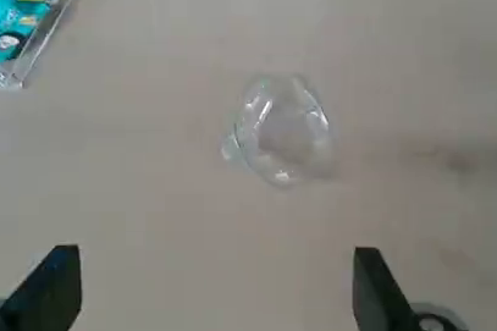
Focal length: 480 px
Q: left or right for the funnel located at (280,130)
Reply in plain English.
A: To grasp the funnel located at (280,130), the jaws have to slide right.
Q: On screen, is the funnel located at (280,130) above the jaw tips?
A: Yes.
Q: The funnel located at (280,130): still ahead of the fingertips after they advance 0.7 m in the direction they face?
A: no
